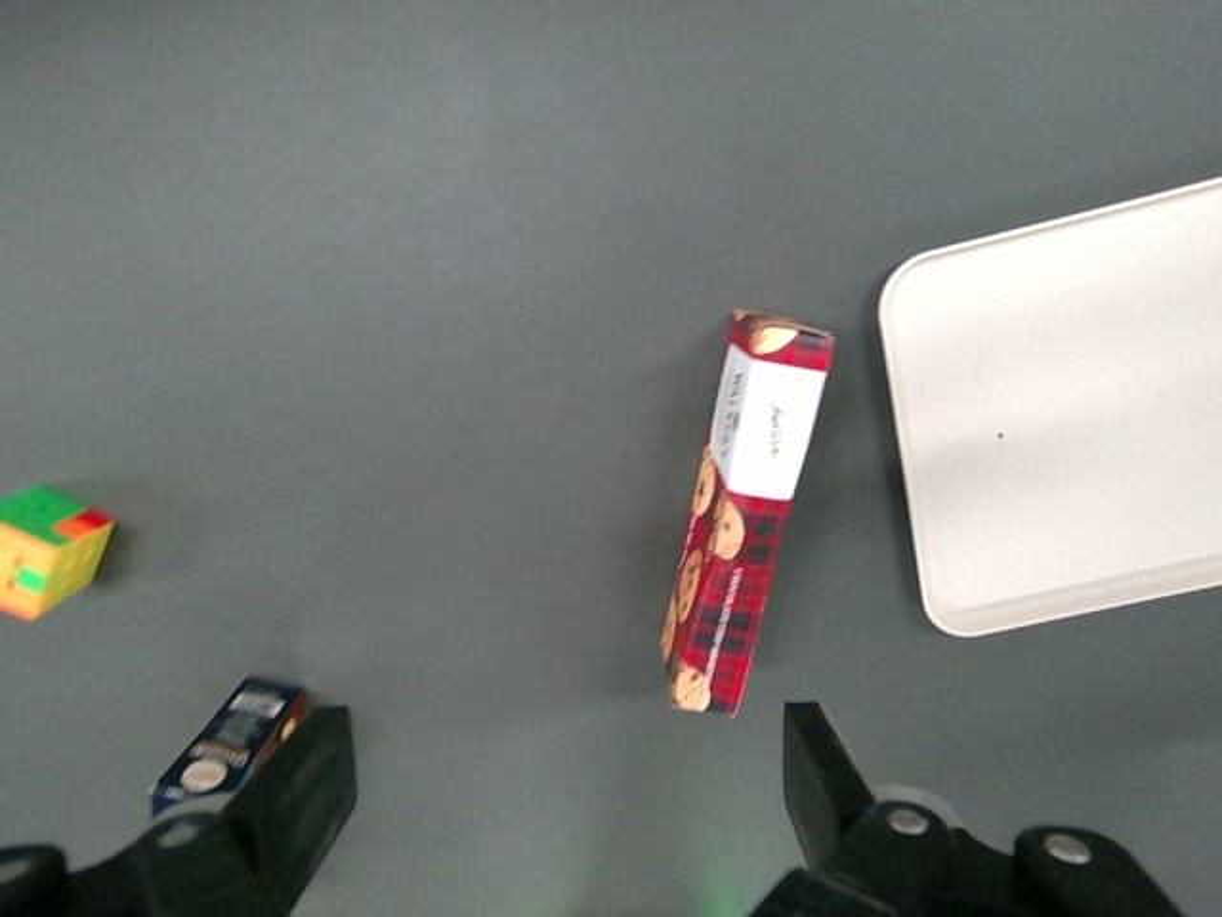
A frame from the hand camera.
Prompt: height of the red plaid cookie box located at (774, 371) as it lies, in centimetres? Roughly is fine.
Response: Approximately 9cm

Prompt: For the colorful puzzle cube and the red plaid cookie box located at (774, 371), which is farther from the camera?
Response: The colorful puzzle cube

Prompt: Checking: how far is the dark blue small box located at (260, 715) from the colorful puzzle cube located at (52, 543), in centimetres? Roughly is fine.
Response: Approximately 17cm

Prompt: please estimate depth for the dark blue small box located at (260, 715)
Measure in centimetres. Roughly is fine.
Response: Approximately 52cm

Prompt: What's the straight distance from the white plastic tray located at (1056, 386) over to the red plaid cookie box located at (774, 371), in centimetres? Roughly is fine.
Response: Approximately 21cm

